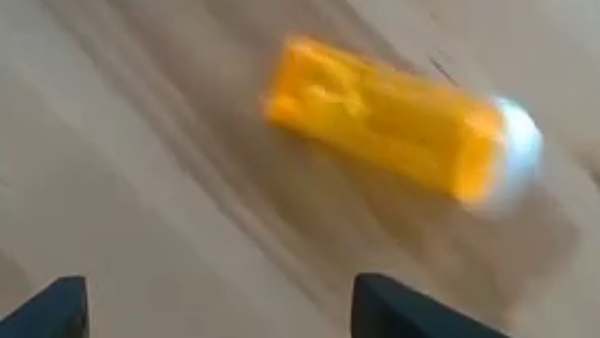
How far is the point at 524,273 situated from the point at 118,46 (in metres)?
0.129

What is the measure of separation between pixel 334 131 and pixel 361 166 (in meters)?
0.015

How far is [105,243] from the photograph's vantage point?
7.28 inches

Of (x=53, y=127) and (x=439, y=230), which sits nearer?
(x=53, y=127)

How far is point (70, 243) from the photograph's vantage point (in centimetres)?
18.3

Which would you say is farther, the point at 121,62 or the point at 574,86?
the point at 574,86

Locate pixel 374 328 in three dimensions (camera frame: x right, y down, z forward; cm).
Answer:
(1.0, 2.2, 10.1)

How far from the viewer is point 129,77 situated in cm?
18.7

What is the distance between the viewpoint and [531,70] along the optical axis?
21.4cm

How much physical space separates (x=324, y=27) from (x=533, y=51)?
0.060 metres

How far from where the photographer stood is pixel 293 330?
0.197 meters

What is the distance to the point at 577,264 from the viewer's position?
0.709 feet

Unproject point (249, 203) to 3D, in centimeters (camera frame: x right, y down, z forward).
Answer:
(-1.4, 1.0, 19.4)

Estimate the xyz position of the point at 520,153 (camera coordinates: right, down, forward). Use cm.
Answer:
(5.7, -0.4, 20.3)

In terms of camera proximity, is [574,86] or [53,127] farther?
[574,86]

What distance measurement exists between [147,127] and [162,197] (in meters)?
0.019

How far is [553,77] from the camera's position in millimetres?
215

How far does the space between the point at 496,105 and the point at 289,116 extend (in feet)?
0.178

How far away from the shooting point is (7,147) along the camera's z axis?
0.588ft

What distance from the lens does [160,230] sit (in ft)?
0.619

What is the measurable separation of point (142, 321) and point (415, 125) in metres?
0.088
